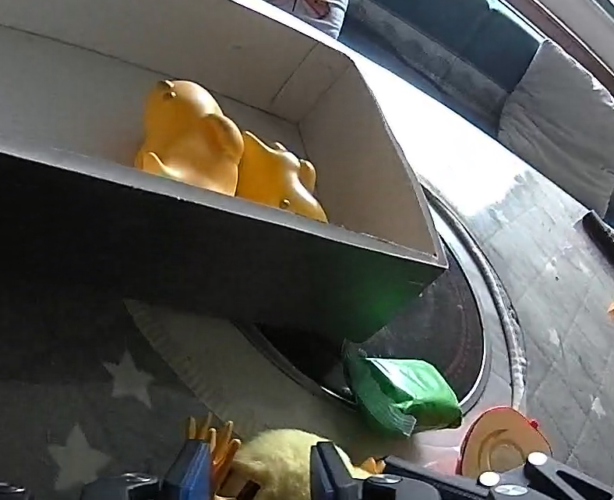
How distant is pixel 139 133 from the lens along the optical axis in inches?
12.16

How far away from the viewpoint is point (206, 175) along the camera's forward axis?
249 mm

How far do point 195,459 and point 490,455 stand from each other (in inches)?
7.93

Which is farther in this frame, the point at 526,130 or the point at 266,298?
the point at 526,130

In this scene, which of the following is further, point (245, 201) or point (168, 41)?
point (168, 41)

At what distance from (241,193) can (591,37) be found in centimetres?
276.6

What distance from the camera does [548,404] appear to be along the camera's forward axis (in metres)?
0.383

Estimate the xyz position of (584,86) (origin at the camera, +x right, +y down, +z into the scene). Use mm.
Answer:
(998, -604, 1867)

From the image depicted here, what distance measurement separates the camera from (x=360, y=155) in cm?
34.7

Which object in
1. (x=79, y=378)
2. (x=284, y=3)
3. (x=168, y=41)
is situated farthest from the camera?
(x=284, y=3)

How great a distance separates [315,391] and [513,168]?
505 millimetres

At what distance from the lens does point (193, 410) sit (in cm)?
22.3

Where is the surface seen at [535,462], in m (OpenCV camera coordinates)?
(0.096, 0.085, 0.215)

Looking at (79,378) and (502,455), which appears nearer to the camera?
(79,378)

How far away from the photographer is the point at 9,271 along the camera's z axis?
8.21 inches

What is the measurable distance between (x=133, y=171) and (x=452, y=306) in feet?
0.880

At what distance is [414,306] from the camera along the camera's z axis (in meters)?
0.367

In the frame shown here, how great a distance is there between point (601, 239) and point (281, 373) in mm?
618

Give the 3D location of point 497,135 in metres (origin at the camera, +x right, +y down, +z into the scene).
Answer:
(0.664, -0.408, 1.926)

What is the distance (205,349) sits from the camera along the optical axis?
0.248 metres

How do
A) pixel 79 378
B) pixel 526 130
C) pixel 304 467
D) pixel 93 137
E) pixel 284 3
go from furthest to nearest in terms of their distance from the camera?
pixel 526 130 → pixel 284 3 → pixel 93 137 → pixel 79 378 → pixel 304 467

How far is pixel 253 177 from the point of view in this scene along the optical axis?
293mm

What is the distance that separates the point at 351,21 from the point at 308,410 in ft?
5.545
